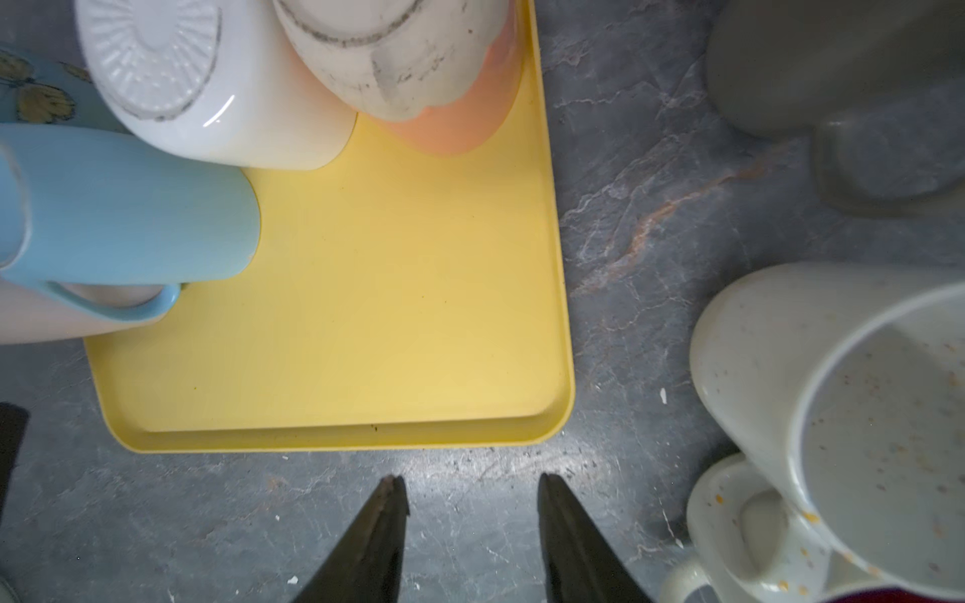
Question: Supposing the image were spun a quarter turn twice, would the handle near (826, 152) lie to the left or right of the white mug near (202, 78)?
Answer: Left.

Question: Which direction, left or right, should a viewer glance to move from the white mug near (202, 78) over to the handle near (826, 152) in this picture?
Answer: Right.

